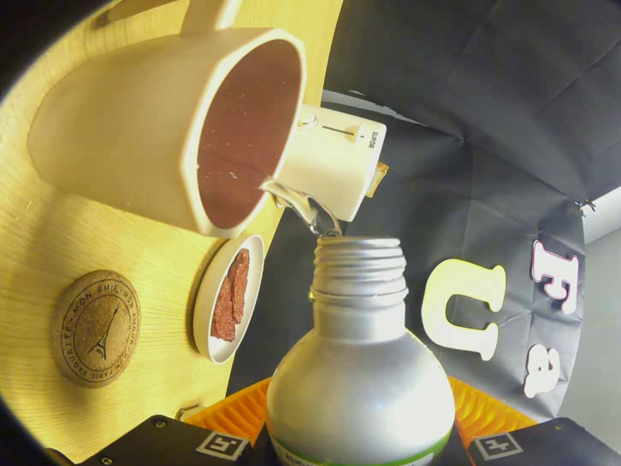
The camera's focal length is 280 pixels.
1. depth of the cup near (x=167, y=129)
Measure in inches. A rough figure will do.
Close to 2 inches.
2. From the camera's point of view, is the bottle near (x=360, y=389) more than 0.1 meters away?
No
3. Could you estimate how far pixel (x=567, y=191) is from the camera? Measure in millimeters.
It's about 911 millimeters away.
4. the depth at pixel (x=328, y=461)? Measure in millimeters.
That's 55 millimeters.
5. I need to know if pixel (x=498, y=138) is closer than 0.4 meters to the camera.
No
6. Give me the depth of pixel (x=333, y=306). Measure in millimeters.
78 millimeters, roughly.
